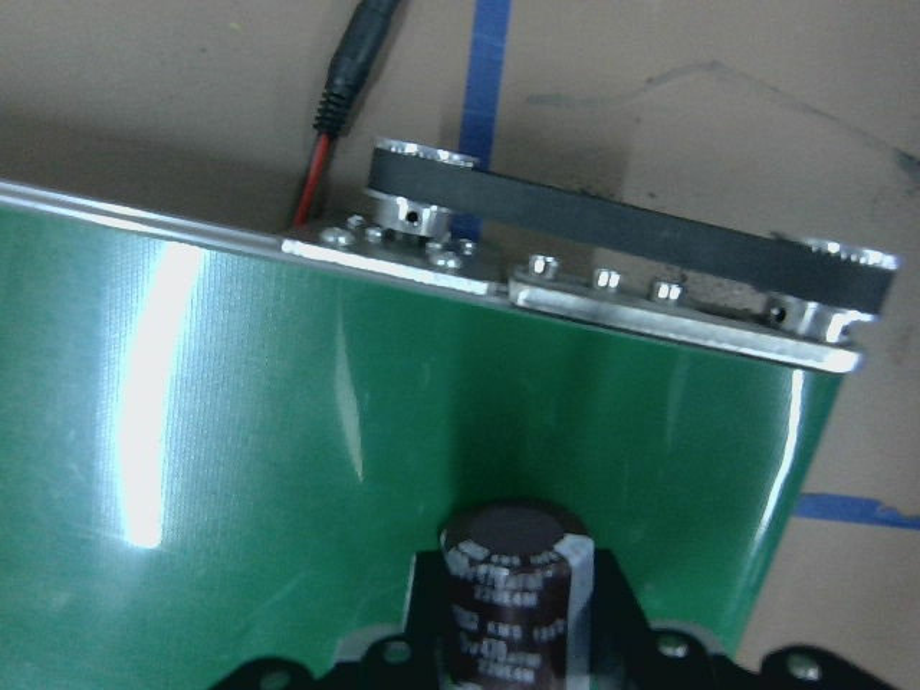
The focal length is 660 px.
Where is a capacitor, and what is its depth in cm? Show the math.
Pixel: (519, 557)
Edges: (449, 595), (590, 595)
Size in pixels = 590 − 449 = 141 px
Actual size ≈ 2.9 cm
Depth = focal length × actual size ÷ size in pixels = 660 × 2.9 ÷ 141 = 13.6 cm
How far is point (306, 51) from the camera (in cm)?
19.0
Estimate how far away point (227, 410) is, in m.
0.147
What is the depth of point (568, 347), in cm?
14.1
